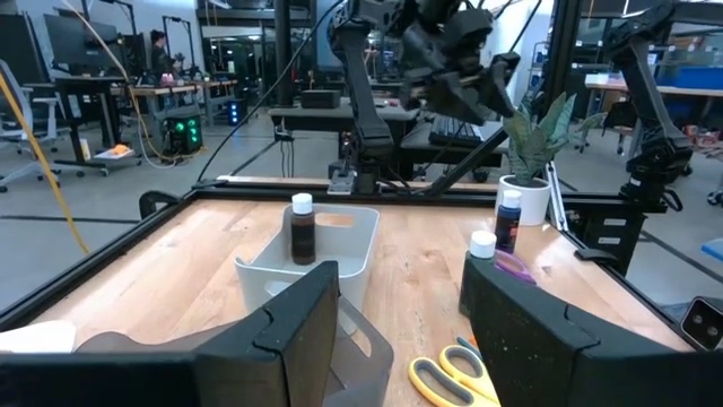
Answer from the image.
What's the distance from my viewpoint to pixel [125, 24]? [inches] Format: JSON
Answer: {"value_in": 159.5}
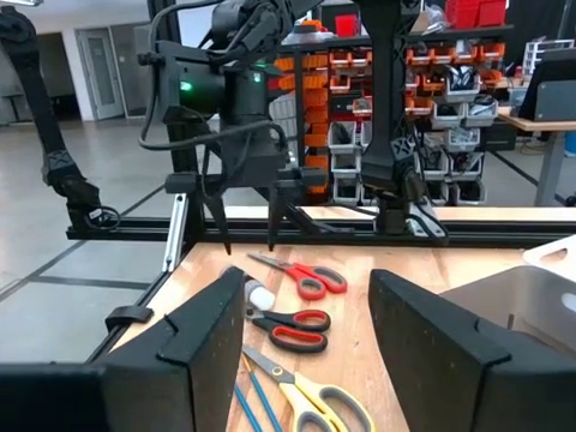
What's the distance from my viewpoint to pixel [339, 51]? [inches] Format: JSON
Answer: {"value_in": 94.8}
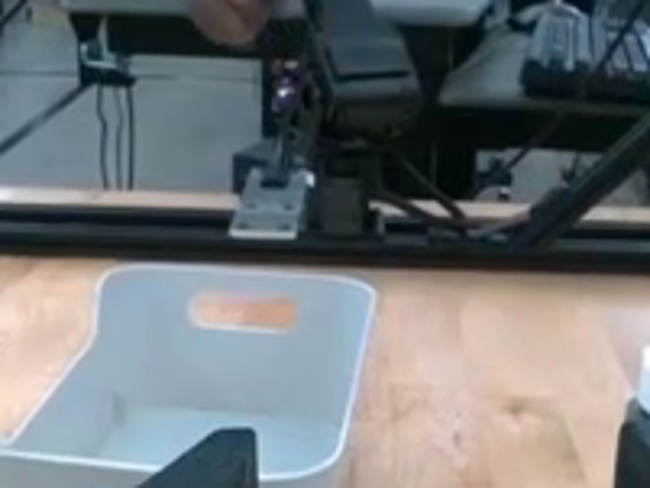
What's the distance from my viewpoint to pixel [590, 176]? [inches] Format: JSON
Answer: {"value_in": 30.4}
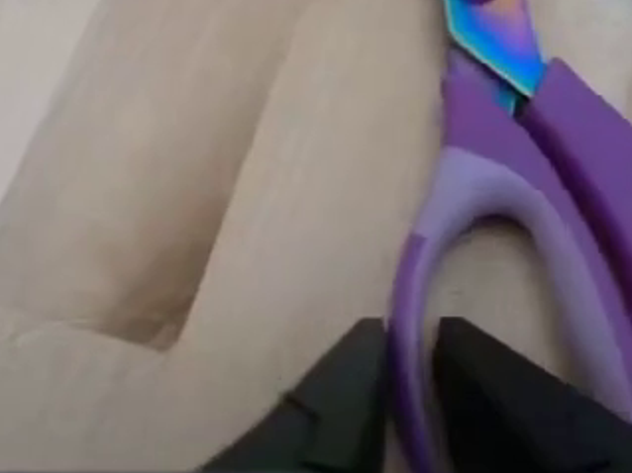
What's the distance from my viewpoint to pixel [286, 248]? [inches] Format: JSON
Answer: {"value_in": 4.0}
